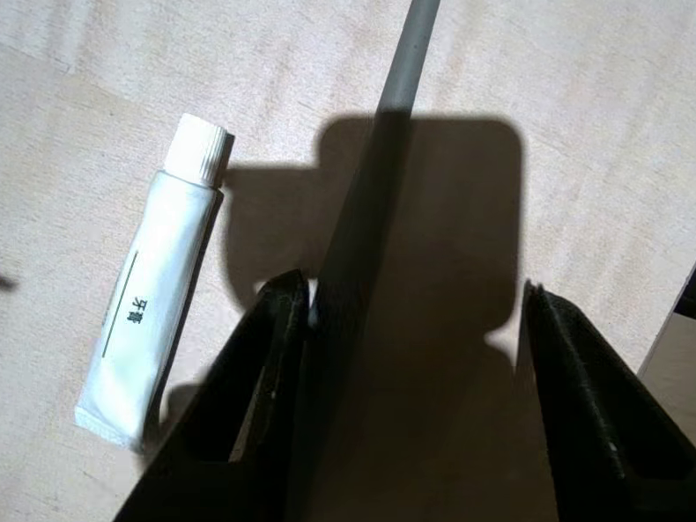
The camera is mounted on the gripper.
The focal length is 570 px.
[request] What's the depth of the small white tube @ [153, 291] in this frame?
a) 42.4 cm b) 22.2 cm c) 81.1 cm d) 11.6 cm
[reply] d) 11.6 cm
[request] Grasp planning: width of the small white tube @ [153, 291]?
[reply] 1.5 cm.
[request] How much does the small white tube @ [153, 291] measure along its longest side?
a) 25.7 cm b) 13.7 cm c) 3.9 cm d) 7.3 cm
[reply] d) 7.3 cm
